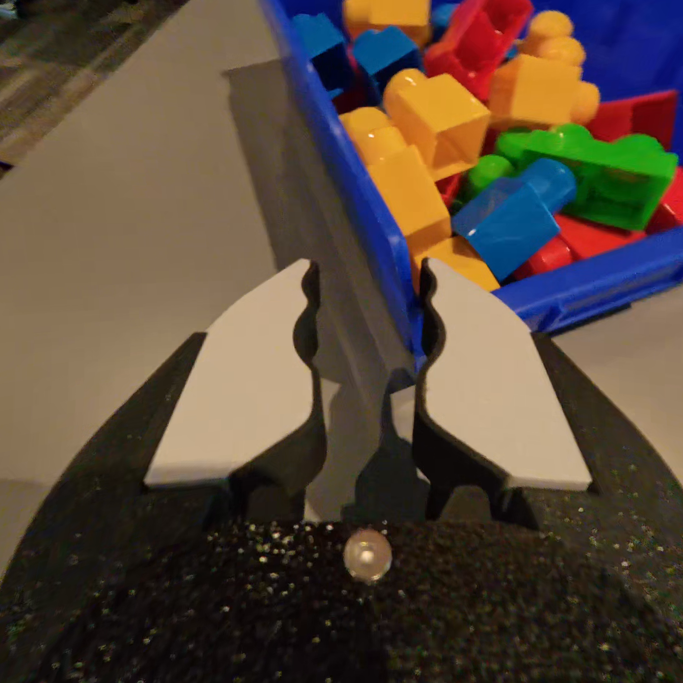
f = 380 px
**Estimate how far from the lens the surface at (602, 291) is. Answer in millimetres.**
Approx. 145 mm.

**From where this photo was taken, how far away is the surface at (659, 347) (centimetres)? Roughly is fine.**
Approx. 18 cm.

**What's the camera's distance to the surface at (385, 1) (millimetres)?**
Approx. 224 mm.

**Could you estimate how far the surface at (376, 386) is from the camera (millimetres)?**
Approx. 192 mm.

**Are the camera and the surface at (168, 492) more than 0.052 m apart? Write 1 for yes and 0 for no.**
1

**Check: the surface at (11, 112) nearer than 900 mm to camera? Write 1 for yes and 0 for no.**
0

